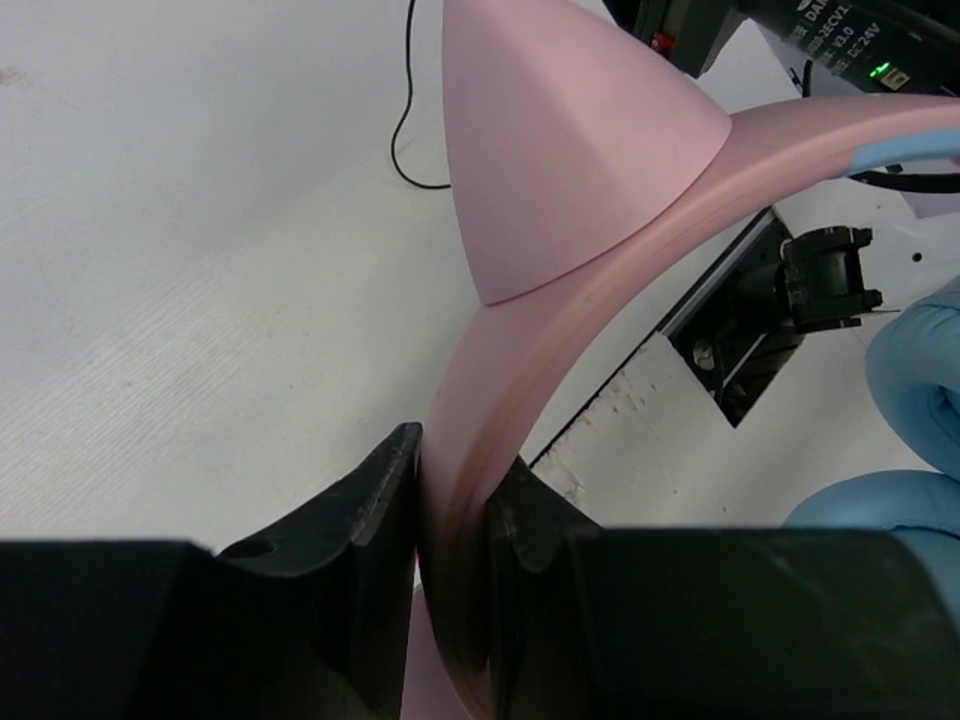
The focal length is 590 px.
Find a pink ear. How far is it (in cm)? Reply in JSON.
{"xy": [578, 134], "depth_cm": 9.1}
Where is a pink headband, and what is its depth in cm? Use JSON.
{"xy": [597, 165], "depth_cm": 9.0}
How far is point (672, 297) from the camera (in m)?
0.56
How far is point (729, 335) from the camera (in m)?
0.57
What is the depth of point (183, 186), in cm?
40.2
